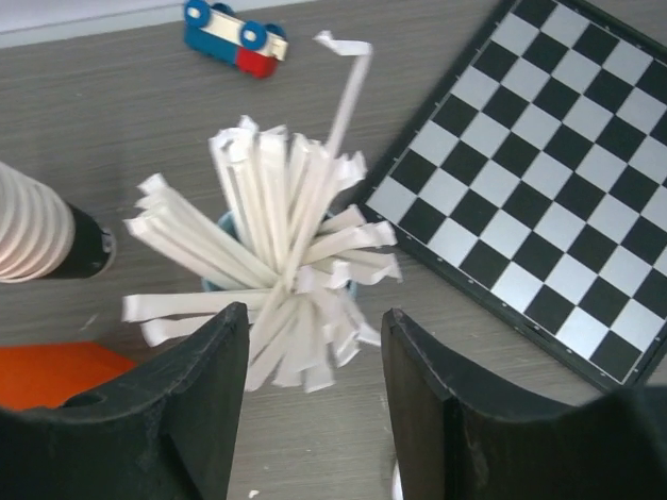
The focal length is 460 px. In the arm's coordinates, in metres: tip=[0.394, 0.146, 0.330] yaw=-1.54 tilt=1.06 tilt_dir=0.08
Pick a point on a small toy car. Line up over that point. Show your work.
Small toy car: pixel (245, 43)
Spot straight below the gripper: (333, 329)
Offset right in the image: about -0.093 m
Offset up in the image: about 0.285 m
Image right, in the arm's axes = (cos(yaw), sin(yaw)) = (cos(-1.54), sin(-1.54)) = (0.031, -1.000)
Image up, in the arm's axes = (-sin(yaw), cos(yaw)) = (1.000, 0.031)
Move = offset right * image right + offset up * image up = -0.093 * (0.031, -1.000) + 0.285 * (1.000, 0.031) = (0.282, 0.102) m
Goal = tip + move = (0.394, 0.146) + (0.282, 0.102) = (0.676, 0.248) m
Distance to move = sqrt(0.282^2 + 0.102^2) = 0.300 m
Lined up already (within 0.02 m)? 0.300 >= 0.02, so no
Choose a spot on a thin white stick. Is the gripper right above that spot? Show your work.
Thin white stick: pixel (145, 307)
Spot straight below the gripper: (333, 329)
Offset right in the image: about -0.104 m
Offset up in the image: about 0.012 m
Image right, in the arm's axes = (cos(yaw), sin(yaw)) = (cos(-1.54), sin(-1.54)) = (0.031, -1.000)
Image up, in the arm's axes = (-sin(yaw), cos(yaw)) = (1.000, 0.031)
Move = offset right * image right + offset up * image up = -0.104 * (0.031, -1.000) + 0.012 * (1.000, 0.031) = (0.009, 0.104) m
Goal = tip + move = (0.394, 0.146) + (0.009, 0.104) = (0.403, 0.250) m
Distance to move = sqrt(0.009^2 + 0.104^2) = 0.104 m
Lined up (within 0.02 m)? 0.104 >= 0.02, so no
